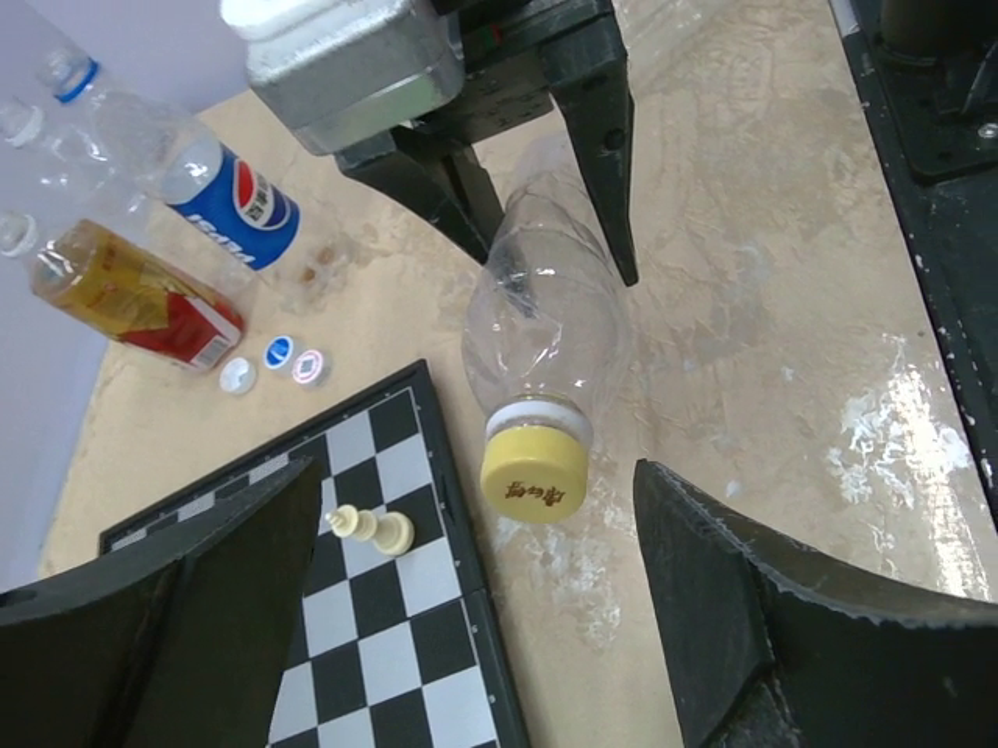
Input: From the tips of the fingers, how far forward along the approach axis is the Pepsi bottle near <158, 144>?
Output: ~27.6cm.
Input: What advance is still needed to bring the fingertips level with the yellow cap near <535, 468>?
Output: ~0.7cm.
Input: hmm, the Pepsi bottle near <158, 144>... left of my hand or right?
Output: Left.
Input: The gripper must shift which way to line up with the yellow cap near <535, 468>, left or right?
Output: Right.
